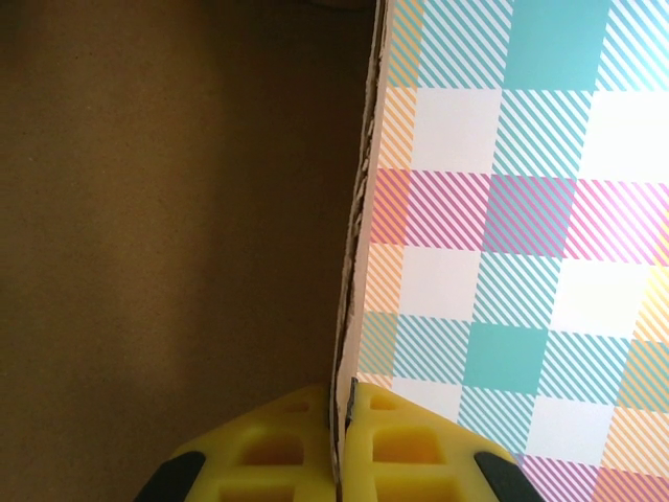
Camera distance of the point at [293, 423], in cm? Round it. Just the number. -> 7
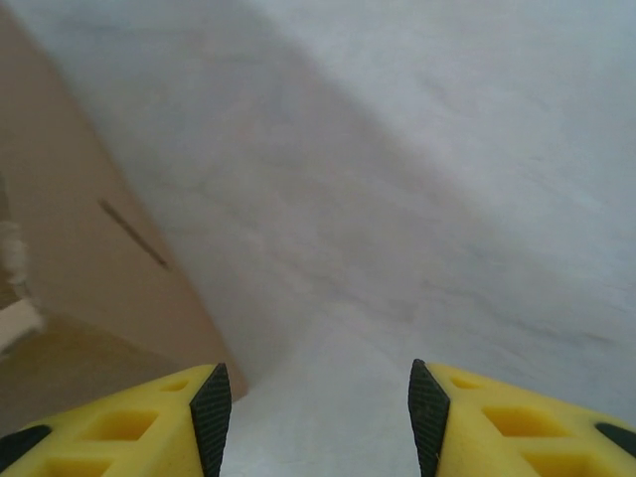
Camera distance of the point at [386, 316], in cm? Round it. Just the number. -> 21
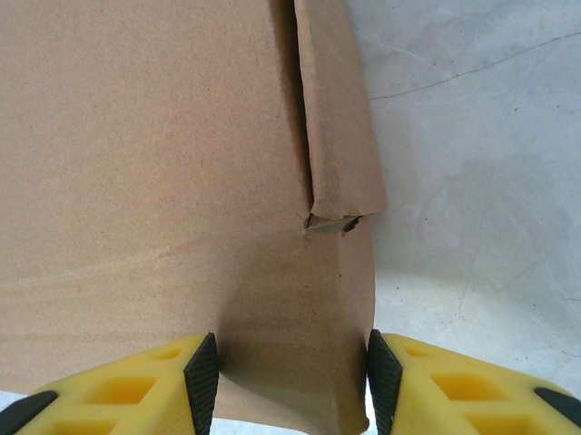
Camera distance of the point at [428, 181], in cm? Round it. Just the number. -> 11
